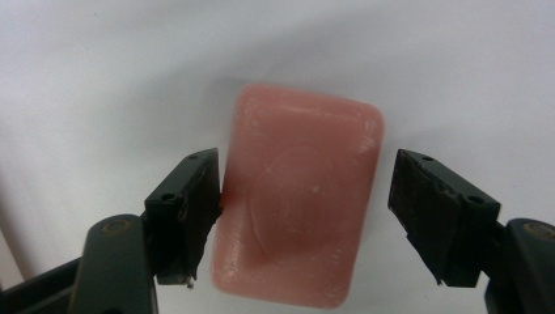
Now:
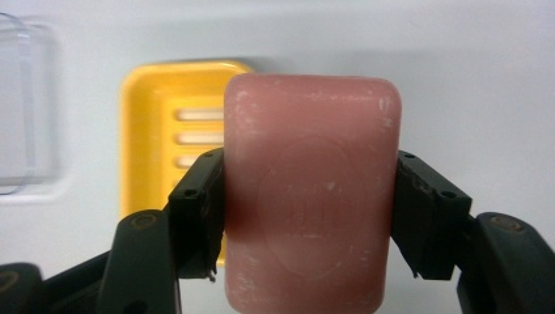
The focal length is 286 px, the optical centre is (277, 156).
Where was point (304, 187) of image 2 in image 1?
moved
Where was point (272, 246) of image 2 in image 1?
moved
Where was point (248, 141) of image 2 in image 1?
moved
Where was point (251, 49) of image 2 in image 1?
out of view
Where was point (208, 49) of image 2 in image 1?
out of view
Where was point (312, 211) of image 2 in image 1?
moved
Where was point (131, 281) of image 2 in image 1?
on the gripper
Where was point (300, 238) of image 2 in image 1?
moved
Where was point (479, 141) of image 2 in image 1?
hidden
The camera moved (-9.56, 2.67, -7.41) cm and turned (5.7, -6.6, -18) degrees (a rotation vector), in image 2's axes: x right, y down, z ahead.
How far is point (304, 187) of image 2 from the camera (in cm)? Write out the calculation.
Same point in image 1: it moved, so can't triangulate
Estimated depth ≈ 7.1 cm
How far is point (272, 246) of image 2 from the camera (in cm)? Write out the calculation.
Same point in image 1: it moved, so can't triangulate
Estimated depth ≈ 7.5 cm
